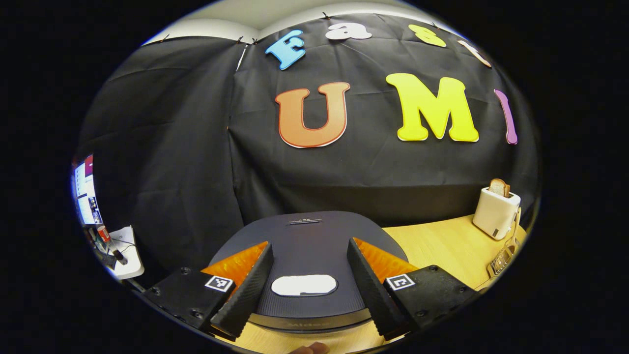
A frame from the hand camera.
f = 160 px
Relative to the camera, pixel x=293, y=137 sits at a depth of 54.7 cm.
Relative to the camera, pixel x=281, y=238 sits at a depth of 18.1 cm.
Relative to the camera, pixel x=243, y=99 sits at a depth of 60.5 cm.
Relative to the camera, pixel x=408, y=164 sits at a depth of 42.9 cm.
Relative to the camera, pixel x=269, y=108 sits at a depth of 58.3 cm.
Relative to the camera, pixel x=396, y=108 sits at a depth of 40.8 cm.
